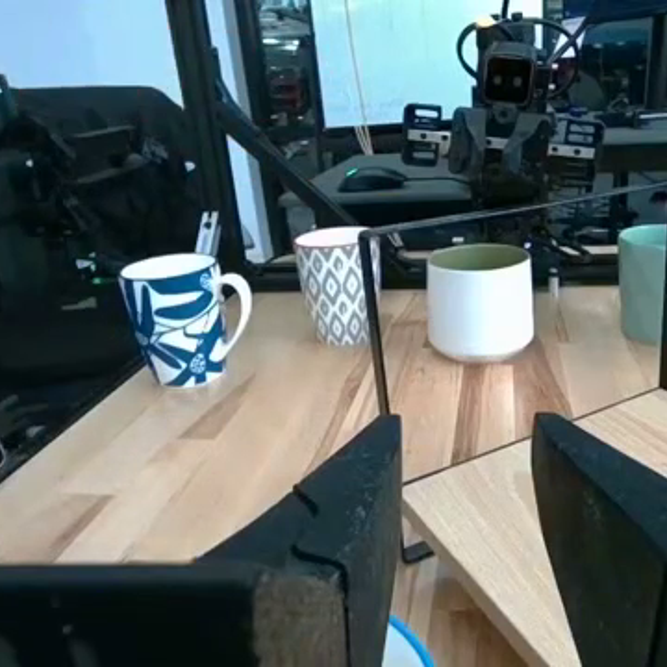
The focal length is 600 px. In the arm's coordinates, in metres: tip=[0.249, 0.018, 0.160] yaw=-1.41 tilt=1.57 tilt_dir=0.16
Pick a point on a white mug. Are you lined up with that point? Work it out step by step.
White mug: at (480, 275)
Spot straight below the gripper: below the image
Gap right in the image: about 0.041 m
Gap up in the image: about 0.400 m
Image right, in the arm's axes = (cos(yaw), sin(yaw)) = (cos(-1.41), sin(-1.41)) = (0.160, -0.987)
Image up, in the arm's axes = (-sin(yaw), cos(yaw)) = (0.987, 0.160)
Move = gap right * image right + gap up * image up = 0.041 * (0.160, -0.987) + 0.400 * (0.987, 0.160) = (0.401, 0.024) m
New position = tip + move = (0.249, 0.018) + (0.401, 0.024) = (0.650, 0.042) m
Distance to move = sqrt(0.401^2 + 0.024^2) = 0.402 m
Lined up (within 0.02 m)? 0.402 >= 0.02, so no
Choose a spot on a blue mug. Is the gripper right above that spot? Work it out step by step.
Blue mug: at (171, 284)
Spot straight below the gripper: below the image
Gap right in the image: about -0.216 m
Gap up in the image: about 0.375 m
Image right, in the arm's axes = (cos(yaw), sin(yaw)) = (cos(-1.41), sin(-1.41)) = (0.160, -0.987)
Image up, in the arm's axes = (-sin(yaw), cos(yaw)) = (0.987, 0.160)
Move = gap right * image right + gap up * image up = -0.216 * (0.160, -0.987) + 0.375 * (0.987, 0.160) = (0.336, 0.273) m
New position = tip + move = (0.249, 0.018) + (0.336, 0.273) = (0.585, 0.291) m
Distance to move = sqrt(0.336^2 + 0.273^2) = 0.433 m
Lined up (within 0.02 m)? 0.433 >= 0.02, so no
